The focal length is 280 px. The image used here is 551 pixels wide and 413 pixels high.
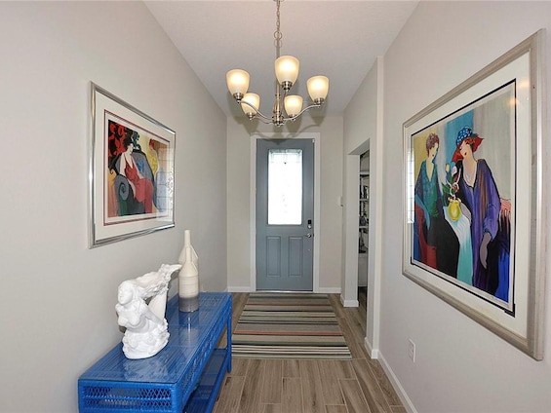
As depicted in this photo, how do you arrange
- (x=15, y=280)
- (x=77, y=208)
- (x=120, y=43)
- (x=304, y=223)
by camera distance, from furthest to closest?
(x=304, y=223) → (x=120, y=43) → (x=77, y=208) → (x=15, y=280)

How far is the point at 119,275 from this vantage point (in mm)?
1478

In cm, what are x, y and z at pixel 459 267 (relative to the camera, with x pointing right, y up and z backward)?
(84, -28, -127)

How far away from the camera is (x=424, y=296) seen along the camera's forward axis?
1606 millimetres

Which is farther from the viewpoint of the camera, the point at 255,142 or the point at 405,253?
the point at 255,142

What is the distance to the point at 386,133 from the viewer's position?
7.43 ft

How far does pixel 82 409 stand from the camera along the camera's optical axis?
3.79 ft

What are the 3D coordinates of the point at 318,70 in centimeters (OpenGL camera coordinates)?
(39, 124, -254)

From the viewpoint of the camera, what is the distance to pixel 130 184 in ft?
5.13

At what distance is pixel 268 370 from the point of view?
2271 mm

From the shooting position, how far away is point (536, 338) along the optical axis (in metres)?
0.87

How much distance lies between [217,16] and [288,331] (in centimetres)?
281

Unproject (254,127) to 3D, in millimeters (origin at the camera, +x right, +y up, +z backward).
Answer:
(-310, 1154, -4084)

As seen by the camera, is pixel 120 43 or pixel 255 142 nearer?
pixel 120 43

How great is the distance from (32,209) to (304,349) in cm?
234

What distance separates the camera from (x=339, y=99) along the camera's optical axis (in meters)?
3.33

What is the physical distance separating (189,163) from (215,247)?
50.4 inches

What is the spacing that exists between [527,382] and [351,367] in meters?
1.57

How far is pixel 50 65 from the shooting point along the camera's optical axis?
1044 millimetres

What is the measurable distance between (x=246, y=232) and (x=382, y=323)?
235 centimetres

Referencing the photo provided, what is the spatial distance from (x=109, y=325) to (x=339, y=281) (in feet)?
10.7

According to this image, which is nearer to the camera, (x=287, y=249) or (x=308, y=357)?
(x=308, y=357)

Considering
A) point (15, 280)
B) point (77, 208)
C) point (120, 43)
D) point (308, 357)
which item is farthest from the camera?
point (308, 357)
